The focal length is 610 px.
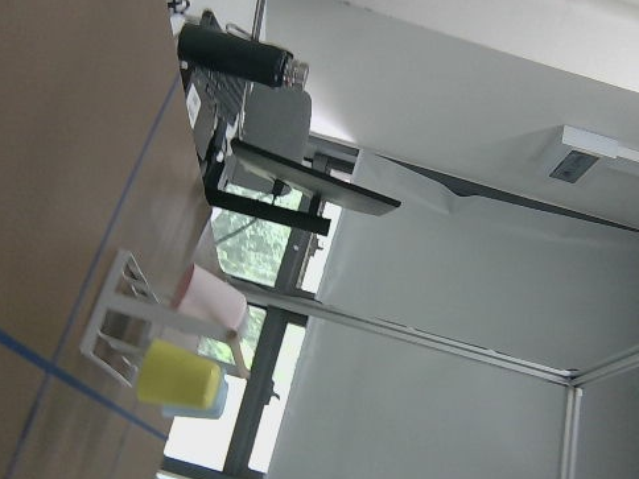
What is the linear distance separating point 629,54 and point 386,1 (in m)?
0.958

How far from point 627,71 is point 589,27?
22.9 cm

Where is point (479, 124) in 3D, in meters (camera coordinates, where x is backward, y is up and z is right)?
(-2.768, 0.516, 0.721)

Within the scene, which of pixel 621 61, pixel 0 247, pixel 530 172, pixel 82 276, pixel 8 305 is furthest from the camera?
pixel 530 172

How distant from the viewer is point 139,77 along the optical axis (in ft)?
2.261

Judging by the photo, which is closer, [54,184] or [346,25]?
[54,184]

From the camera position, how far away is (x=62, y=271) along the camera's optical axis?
2.067 feet

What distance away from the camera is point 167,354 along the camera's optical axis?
737mm

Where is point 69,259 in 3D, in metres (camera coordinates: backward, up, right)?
(-0.637, -0.021, -0.257)

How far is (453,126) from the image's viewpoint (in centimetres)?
283.1

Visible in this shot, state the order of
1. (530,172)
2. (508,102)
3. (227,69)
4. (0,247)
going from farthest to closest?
(530,172), (508,102), (227,69), (0,247)

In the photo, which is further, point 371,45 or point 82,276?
point 371,45

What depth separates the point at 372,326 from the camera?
5.014ft

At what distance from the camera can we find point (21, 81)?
1.546ft

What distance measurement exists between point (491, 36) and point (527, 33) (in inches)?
5.62

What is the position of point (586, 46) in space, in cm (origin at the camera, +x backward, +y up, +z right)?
(-235.8, 73.8, 102.4)

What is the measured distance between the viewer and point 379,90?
2.742 meters

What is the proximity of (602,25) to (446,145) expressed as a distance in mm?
854

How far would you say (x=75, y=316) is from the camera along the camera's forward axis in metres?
0.694

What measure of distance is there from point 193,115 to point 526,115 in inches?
76.31

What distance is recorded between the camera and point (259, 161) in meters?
1.130

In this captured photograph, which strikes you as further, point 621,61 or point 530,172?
point 530,172

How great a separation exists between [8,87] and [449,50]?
85.75 inches
